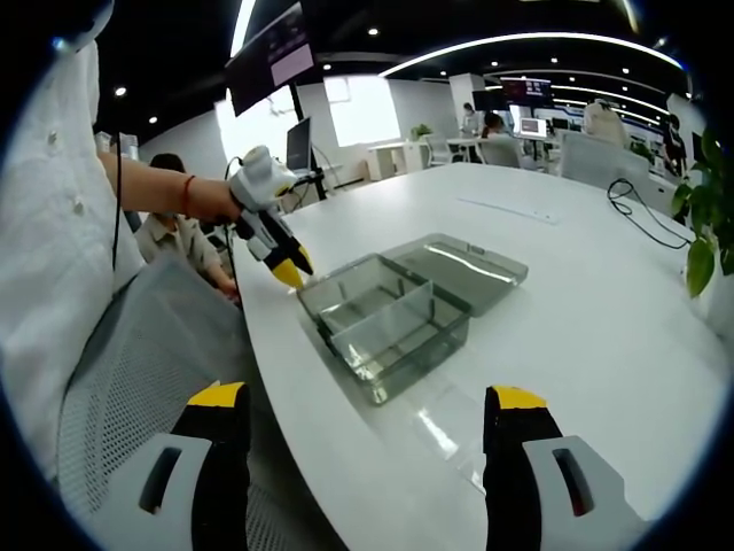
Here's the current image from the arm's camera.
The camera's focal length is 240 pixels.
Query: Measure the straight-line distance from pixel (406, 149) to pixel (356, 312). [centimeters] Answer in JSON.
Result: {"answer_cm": 420.6}
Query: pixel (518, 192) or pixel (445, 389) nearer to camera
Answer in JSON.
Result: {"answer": "pixel (445, 389)"}
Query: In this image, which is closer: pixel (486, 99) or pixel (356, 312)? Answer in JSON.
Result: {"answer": "pixel (356, 312)"}
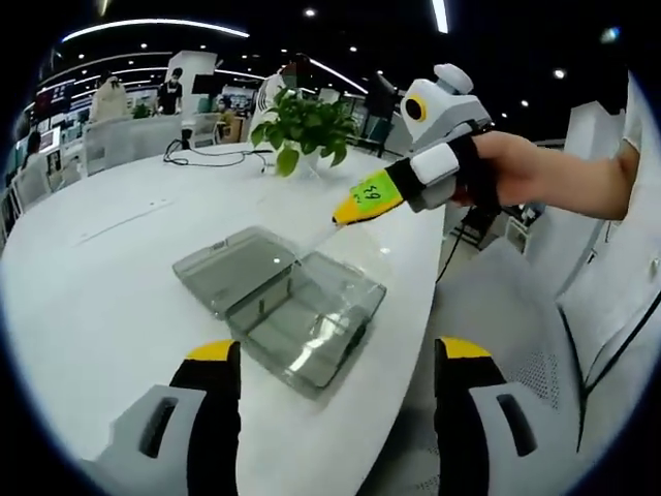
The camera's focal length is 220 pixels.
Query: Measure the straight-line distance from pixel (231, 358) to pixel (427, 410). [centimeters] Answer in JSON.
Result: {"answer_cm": 21.5}
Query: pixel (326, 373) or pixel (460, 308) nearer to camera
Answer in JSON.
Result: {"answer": "pixel (326, 373)"}
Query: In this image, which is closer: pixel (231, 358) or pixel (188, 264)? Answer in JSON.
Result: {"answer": "pixel (231, 358)"}
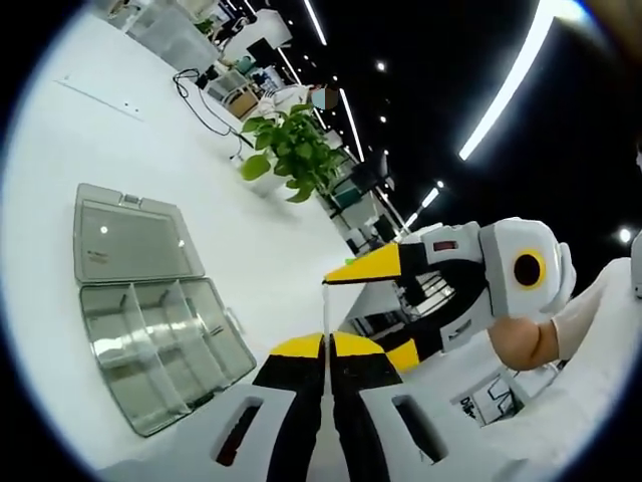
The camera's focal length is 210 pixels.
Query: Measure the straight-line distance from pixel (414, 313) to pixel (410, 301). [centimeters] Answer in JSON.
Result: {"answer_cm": 21.7}
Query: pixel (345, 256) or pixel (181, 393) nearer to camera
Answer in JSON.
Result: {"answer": "pixel (181, 393)"}
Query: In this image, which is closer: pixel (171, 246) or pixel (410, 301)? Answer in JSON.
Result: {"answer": "pixel (171, 246)"}
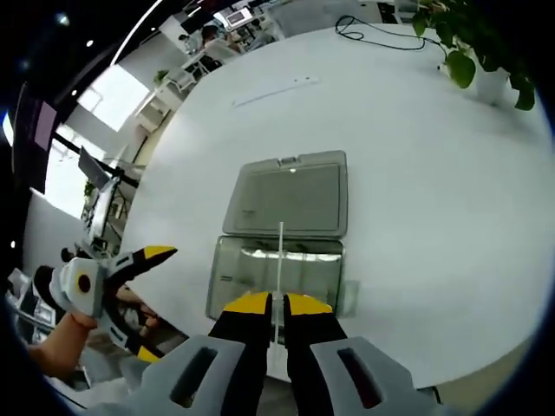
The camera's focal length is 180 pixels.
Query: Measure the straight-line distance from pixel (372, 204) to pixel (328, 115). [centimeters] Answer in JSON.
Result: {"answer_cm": 18.7}
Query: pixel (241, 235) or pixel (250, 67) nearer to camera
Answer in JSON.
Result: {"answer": "pixel (241, 235)"}
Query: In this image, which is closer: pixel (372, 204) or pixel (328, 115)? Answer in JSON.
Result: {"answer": "pixel (372, 204)"}
